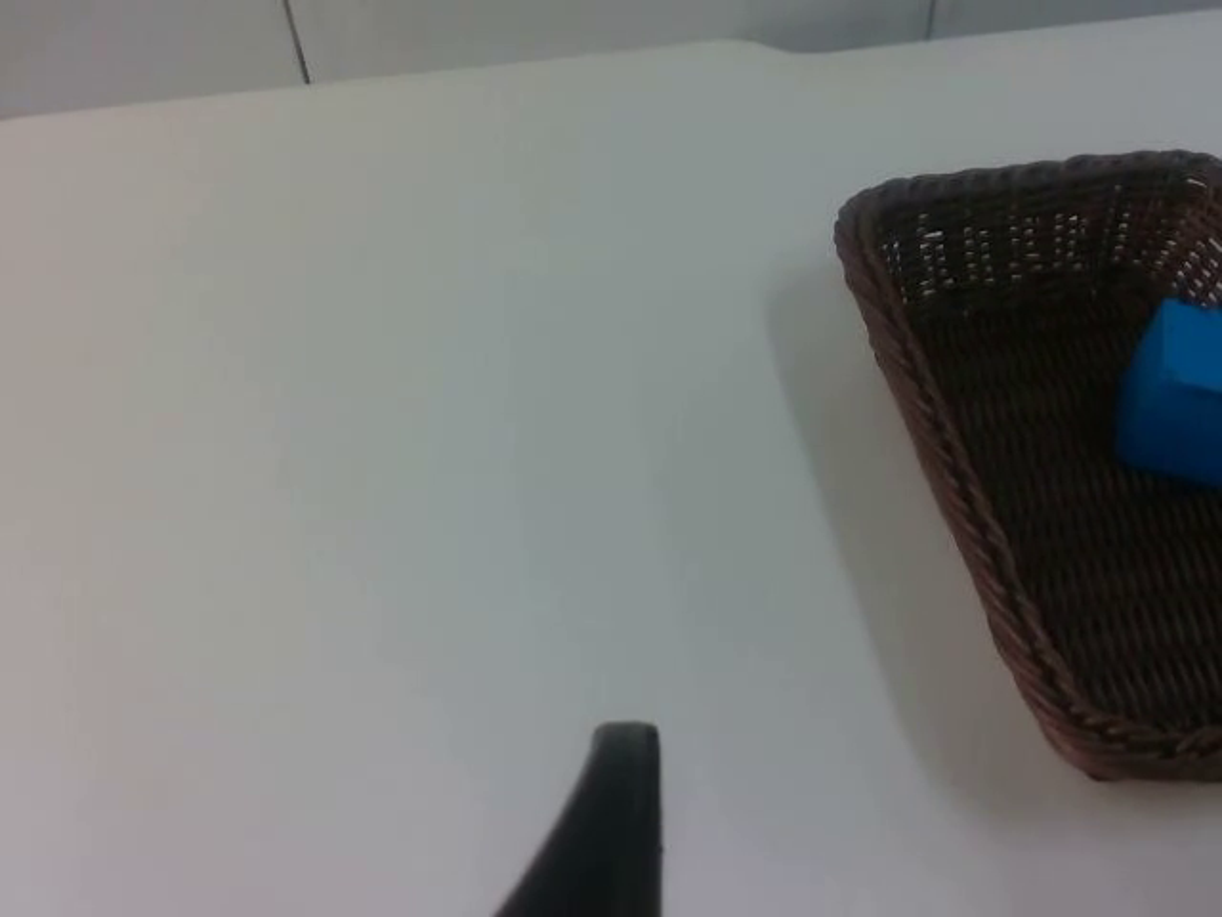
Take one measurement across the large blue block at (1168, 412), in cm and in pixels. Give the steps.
Actual size: about 7.2 cm
Edges: (1168, 300), (1168, 476)
Size in pixels = 476 - 300 = 176 px
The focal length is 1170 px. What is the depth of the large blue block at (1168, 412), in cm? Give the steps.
Depth = focal length * actual size / size in pixels = 1170 * 7.2 / 176 = 47.9 cm
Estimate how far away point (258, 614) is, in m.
0.475
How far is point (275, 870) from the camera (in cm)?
40.7
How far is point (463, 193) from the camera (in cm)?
65.5
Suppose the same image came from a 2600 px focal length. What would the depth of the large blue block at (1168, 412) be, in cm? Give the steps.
Depth = focal length * actual size / size in pixels = 2600 * 7.2 / 176 = 106.4 cm
